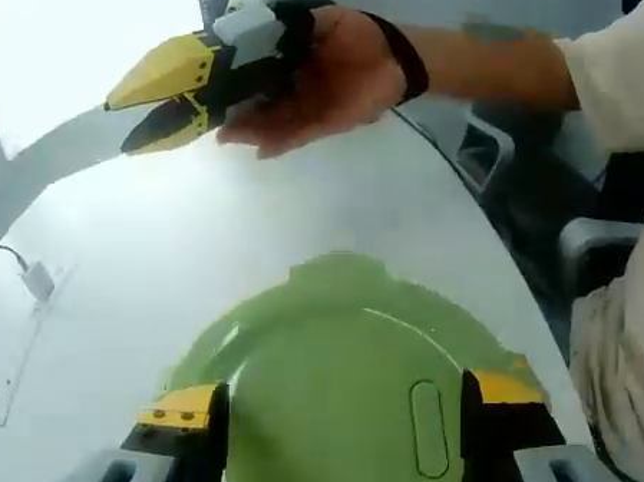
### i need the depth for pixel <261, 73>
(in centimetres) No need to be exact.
17 cm

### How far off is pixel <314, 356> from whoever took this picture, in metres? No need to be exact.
0.12 m

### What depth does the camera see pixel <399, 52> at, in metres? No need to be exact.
0.19 m

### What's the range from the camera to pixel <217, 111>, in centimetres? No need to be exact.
17 cm

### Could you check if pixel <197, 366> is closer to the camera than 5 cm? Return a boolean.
false

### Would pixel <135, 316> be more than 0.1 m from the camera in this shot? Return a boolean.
true

